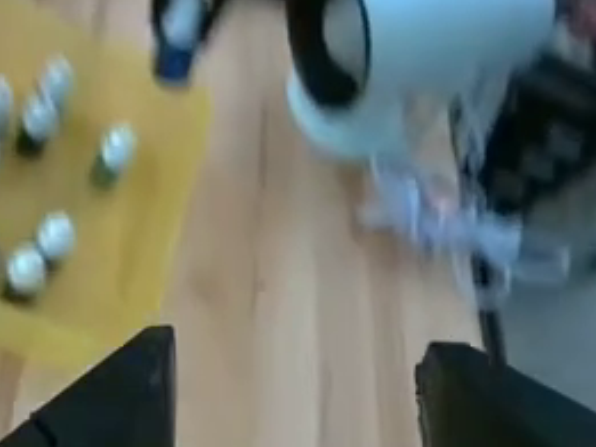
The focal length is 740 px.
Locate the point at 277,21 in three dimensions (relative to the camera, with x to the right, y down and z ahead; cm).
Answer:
(-1.8, -16.6, 61.2)

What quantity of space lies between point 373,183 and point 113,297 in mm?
234

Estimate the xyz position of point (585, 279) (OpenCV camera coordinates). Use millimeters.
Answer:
(775, 153, 2067)

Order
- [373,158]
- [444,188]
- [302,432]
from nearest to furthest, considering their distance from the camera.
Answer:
[302,432] < [373,158] < [444,188]

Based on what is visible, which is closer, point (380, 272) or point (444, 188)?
point (380, 272)

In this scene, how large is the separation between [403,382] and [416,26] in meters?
0.228

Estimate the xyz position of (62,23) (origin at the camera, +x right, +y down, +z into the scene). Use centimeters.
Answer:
(-13.6, -11.6, 41.9)

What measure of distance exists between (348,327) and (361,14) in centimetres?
19.9

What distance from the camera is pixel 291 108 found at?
569 mm

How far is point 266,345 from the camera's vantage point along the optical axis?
457mm

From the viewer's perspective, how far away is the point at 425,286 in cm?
54.8

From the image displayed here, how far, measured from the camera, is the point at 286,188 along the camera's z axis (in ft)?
1.733

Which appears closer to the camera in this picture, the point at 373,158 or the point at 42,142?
the point at 42,142

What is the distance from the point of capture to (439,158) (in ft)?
2.039

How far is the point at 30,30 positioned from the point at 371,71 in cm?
20.4

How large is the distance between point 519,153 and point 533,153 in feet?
0.046

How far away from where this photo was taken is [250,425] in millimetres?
425

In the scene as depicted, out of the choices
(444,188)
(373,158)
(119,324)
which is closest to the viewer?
(119,324)

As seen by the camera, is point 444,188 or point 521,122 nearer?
point 444,188

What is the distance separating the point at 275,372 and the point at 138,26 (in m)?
0.270

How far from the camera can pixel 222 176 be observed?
50.5 centimetres

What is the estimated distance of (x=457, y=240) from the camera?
546 mm

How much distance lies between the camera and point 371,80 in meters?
0.457
